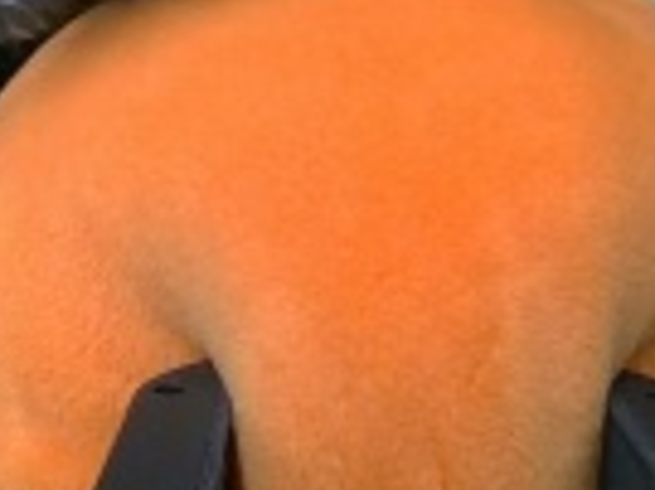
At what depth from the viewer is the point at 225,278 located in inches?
3.65

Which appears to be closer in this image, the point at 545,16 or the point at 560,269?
the point at 560,269

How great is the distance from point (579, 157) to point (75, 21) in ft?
0.272

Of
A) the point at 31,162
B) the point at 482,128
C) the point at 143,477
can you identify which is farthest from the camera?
the point at 31,162

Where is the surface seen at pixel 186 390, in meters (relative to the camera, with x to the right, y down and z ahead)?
(-0.012, 0.013, 0.092)

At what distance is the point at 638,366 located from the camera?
0.328ft

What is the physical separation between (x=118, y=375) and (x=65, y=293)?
0.039ft

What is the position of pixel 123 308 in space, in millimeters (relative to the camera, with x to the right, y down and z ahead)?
(-20, 6, 102)

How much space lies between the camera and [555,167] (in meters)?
0.094

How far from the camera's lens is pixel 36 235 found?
4.43 inches

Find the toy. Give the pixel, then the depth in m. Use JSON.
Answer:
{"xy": [390, 274], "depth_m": 0.090}

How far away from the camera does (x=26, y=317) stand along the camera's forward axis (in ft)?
0.357

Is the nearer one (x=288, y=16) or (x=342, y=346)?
(x=342, y=346)

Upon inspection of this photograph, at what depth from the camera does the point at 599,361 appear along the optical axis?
9.0 cm

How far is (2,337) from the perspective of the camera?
110mm

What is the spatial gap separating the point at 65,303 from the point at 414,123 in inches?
1.54

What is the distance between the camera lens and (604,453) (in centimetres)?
8.8

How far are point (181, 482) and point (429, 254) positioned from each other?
29mm
